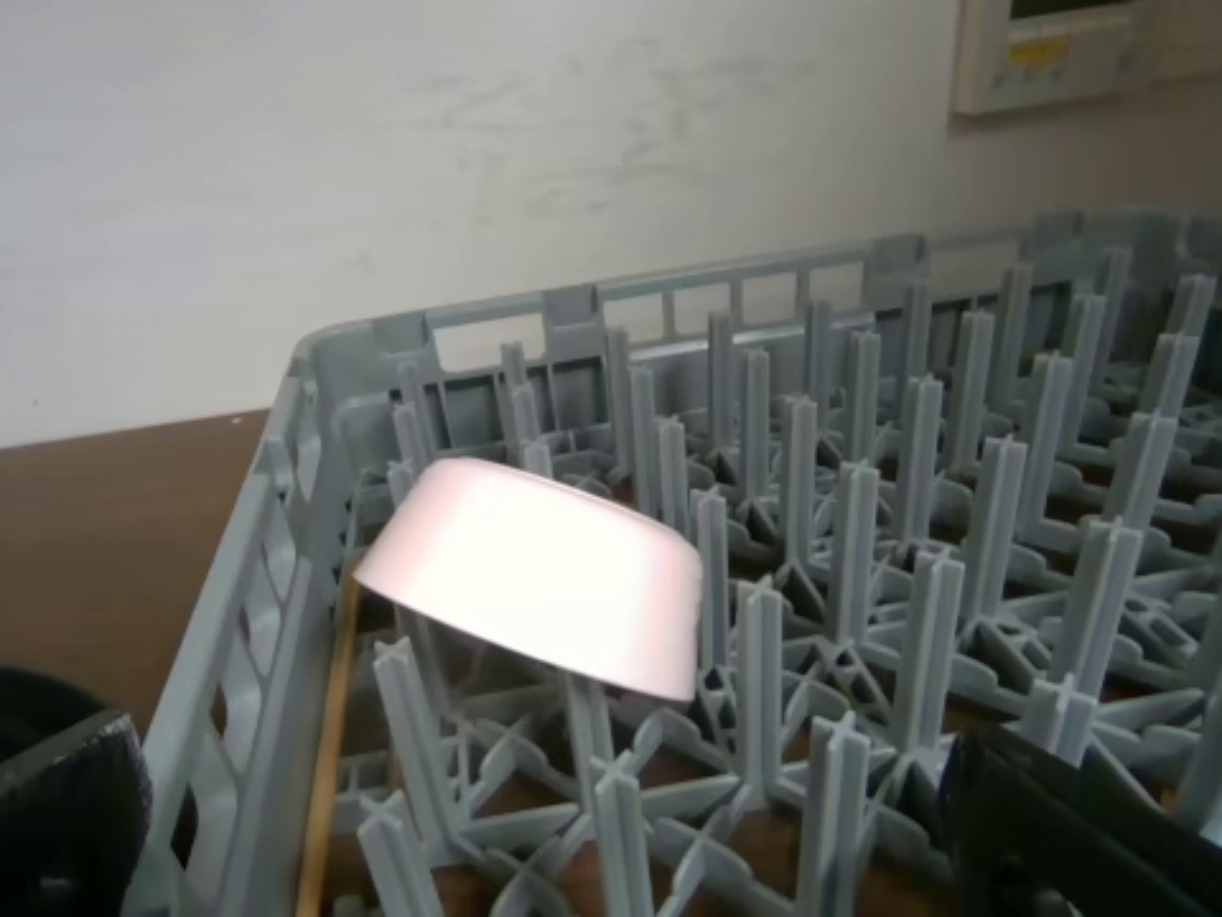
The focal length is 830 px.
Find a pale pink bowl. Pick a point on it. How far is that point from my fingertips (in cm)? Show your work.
Where the fingertips would meet: at (530, 759), depth ≈ 9.5 cm
Pale pink bowl: at (520, 559), depth ≈ 23.6 cm
Forward = object depth - fingertip depth = 23.6 - 9.5 = 14.1 cm
Right of the fingertips ≈ -0.3 cm
Down from the fingertips ≈ -0.5 cm
Total distance = √(forward² + right² + down²) = √(14.1² + (-0.3)² + (-0.5)²) = 14.1 cm
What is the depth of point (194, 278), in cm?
58.7
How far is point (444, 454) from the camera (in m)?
0.487
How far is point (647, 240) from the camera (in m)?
0.597
